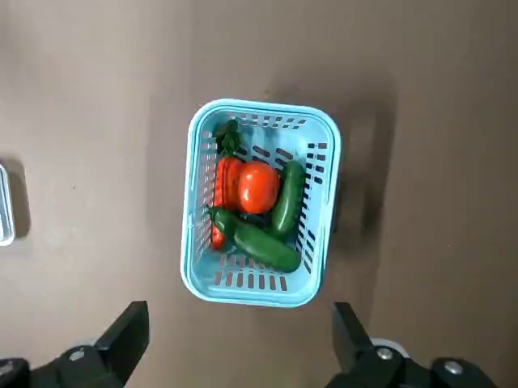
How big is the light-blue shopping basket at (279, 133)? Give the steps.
Physical size ≈ 27.1 cm
Edge pixels: (251, 304), (267, 103)
Apparent size = √((267 - 251)² + (304 - 103)²) = 202 px
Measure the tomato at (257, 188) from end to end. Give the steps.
Physical size ≈ 8.2 cm
Edge pixels: (254, 213), (262, 162)
Apparent size = √((262 - 254)² + (213 - 162)²) = 52 px
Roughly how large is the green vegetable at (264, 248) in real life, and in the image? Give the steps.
Physical size ≈ 16.8 cm
Edge pixels: (210, 213), (296, 268)
Apparent size = √((296 - 210)² + (268 - 213)²) = 102 px
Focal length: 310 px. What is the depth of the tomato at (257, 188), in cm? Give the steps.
Depth = focal length × physical size / apparent size = 310 × 8.2 / 52 = 48.9 cm
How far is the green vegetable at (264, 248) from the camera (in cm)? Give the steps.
Depth = focal length × physical size / apparent size = 310 × 16.8 / 102 = 51.1 cm
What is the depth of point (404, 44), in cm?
53.1
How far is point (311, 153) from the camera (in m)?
0.52
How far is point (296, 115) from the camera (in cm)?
40.5
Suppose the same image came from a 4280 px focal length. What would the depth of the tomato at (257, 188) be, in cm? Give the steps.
Depth = focal length × physical size / apparent size = 4280 × 8.2 / 52 = 674.9 cm
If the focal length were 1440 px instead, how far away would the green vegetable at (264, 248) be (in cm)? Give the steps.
Depth = focal length × physical size / apparent size = 1440 × 16.8 / 102 = 237.2 cm
